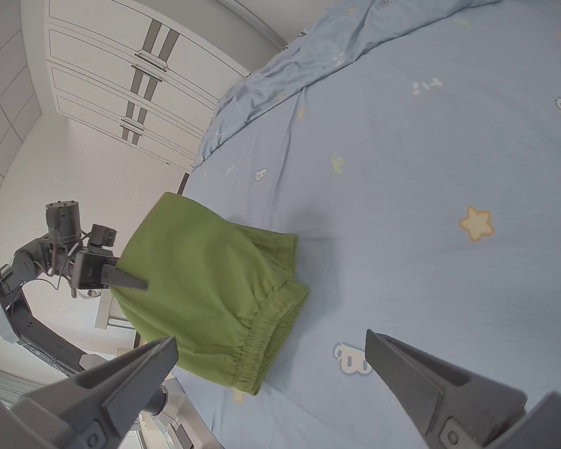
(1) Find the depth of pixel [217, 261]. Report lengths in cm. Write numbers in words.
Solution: twenty-four centimetres
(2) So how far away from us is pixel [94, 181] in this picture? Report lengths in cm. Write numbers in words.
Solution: one hundred ninety-three centimetres
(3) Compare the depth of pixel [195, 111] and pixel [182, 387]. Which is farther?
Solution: pixel [195, 111]
